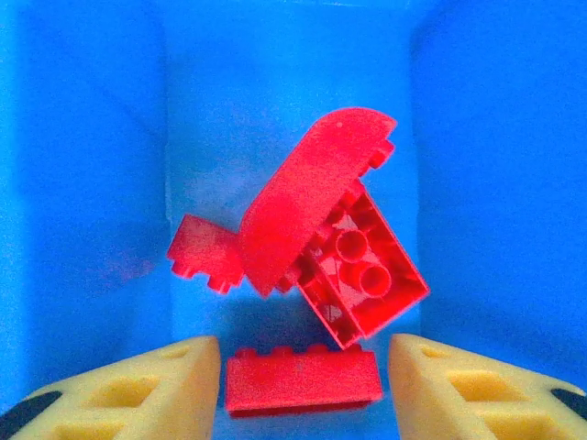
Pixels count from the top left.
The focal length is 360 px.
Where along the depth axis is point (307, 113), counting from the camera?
approximately 0.184 m
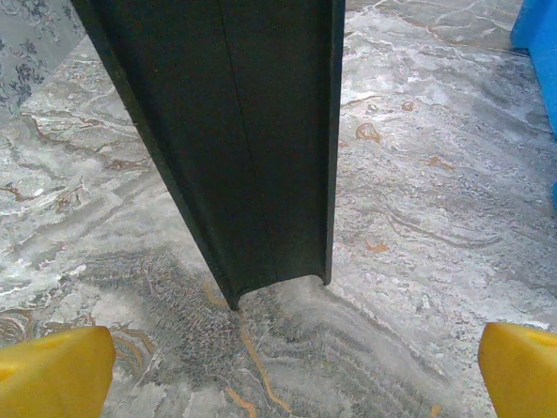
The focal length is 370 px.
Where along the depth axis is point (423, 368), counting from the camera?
approximately 0.134 m
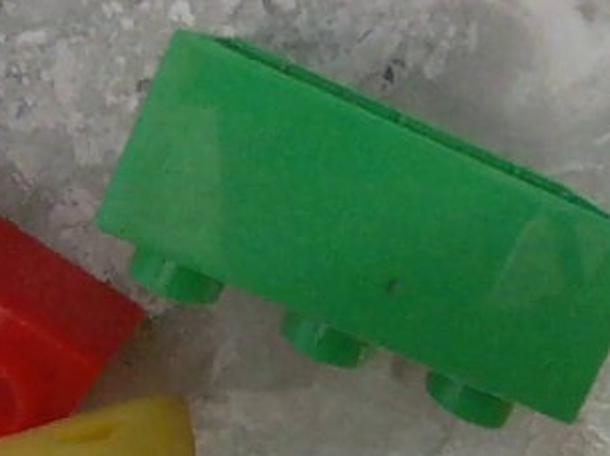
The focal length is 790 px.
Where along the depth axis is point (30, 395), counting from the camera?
approximately 0.088 m
